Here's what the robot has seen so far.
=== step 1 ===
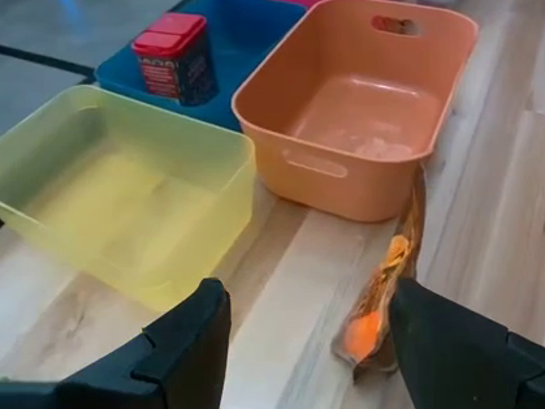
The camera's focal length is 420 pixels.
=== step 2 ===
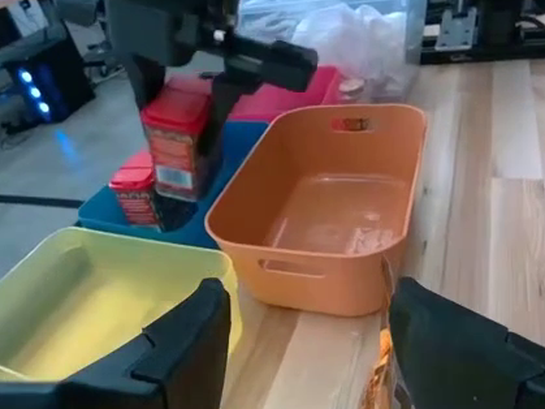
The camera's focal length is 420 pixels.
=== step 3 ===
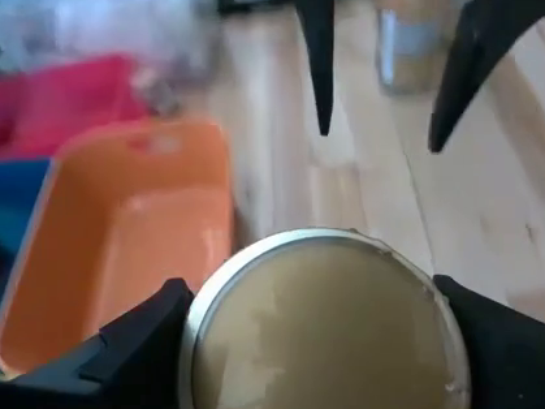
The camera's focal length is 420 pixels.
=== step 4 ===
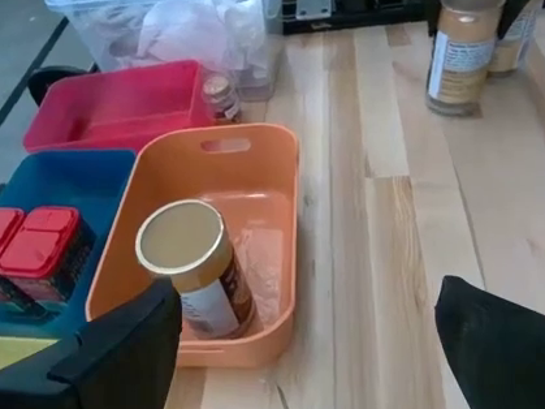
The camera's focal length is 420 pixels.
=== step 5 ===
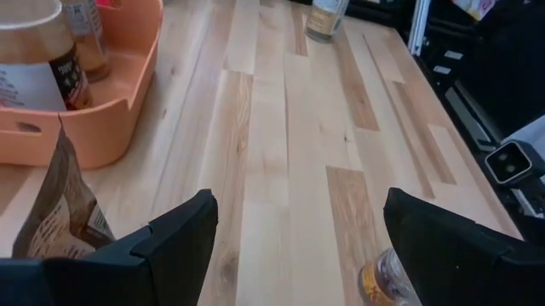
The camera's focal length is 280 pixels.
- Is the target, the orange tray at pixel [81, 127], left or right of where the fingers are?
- Left.
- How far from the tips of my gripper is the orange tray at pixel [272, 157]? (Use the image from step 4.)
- 300 mm.
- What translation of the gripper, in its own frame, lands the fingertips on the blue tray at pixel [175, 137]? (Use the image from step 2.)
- 81 mm left, 11 mm up, 219 mm forward.
